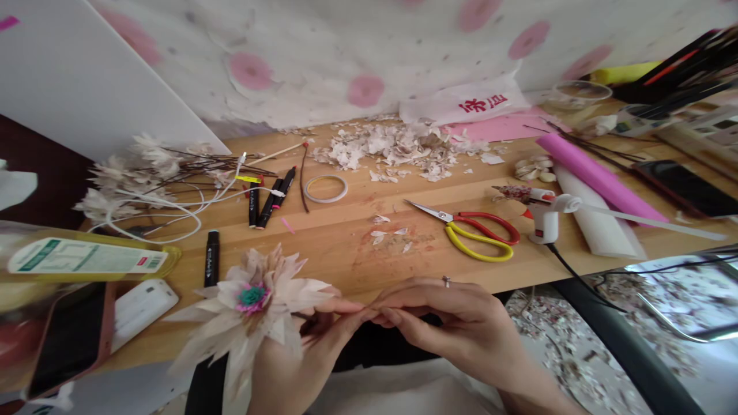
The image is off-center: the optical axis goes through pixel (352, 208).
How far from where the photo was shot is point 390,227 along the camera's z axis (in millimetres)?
325

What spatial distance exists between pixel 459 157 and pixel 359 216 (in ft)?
0.965

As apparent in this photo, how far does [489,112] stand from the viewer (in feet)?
1.403

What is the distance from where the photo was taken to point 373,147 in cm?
41.5

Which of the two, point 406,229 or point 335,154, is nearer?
point 406,229

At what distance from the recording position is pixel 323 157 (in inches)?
16.41

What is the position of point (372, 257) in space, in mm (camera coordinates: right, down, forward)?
(32, 107, 298)

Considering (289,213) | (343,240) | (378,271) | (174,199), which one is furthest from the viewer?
(174,199)

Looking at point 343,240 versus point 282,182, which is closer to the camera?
point 343,240

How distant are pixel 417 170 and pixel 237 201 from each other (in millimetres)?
395

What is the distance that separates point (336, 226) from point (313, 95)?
0.419 meters

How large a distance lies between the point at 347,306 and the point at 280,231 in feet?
0.777

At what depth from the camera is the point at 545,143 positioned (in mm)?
345

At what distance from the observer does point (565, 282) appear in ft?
0.976

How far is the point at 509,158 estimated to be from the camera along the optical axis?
15.73 inches

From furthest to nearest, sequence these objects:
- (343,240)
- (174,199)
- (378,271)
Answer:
(174,199)
(343,240)
(378,271)

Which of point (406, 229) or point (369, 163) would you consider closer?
point (406, 229)

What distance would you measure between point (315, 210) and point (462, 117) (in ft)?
1.456

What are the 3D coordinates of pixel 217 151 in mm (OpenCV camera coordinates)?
(-332, -186, 448)

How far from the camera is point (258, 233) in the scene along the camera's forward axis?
1.099 feet

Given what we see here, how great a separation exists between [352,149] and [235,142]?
0.337 metres

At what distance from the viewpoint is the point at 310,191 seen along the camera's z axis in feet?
1.245

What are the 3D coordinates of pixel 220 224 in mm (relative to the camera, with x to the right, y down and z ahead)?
(-257, 41, 355)
